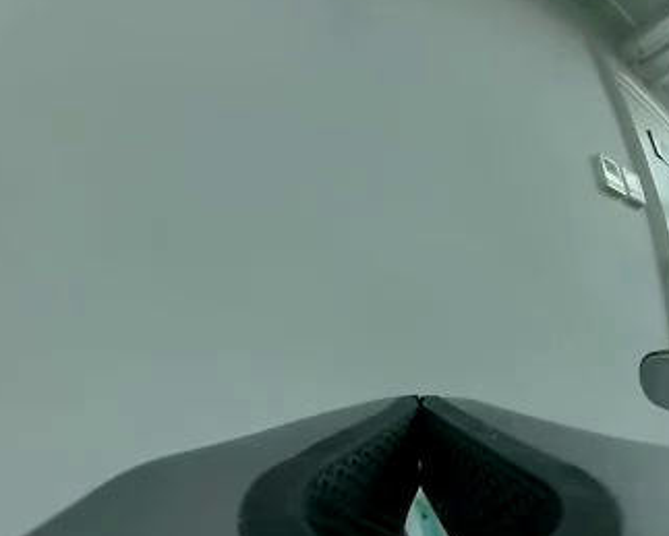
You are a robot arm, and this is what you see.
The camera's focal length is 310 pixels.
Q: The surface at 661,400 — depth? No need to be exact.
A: It's roughly 10 centimetres from the lens.
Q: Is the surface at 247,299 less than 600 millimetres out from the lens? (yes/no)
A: yes
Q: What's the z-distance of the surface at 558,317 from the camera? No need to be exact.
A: Depth: 36 centimetres.
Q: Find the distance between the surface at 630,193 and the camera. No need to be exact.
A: Close to 51 centimetres.
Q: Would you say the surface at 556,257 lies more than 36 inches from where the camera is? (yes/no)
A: no
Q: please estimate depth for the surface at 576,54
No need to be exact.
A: Roughly 65 centimetres.
